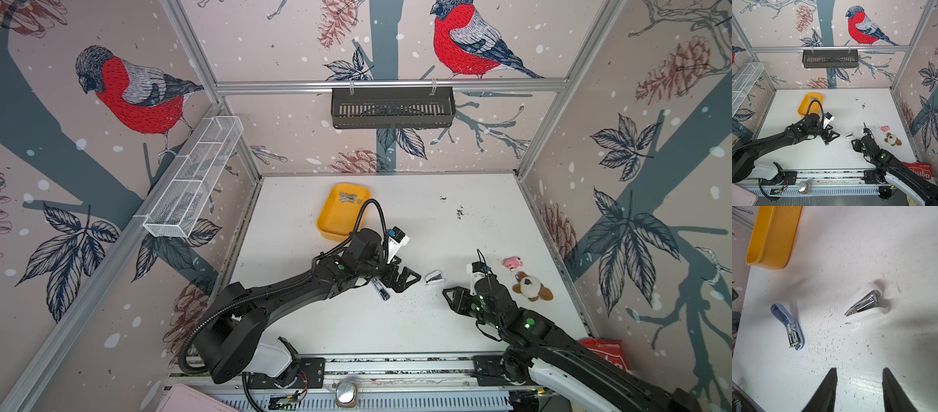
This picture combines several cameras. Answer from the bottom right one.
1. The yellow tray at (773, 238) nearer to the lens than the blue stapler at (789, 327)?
No.
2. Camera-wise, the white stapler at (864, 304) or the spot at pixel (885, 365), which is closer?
The spot at pixel (885, 365).
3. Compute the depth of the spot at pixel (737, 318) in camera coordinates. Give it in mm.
702 millimeters.
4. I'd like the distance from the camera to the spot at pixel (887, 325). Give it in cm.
13.7 centimeters.
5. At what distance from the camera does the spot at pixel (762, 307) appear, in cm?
46.2 centimeters.
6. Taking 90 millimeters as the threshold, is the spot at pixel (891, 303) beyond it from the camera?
Yes.
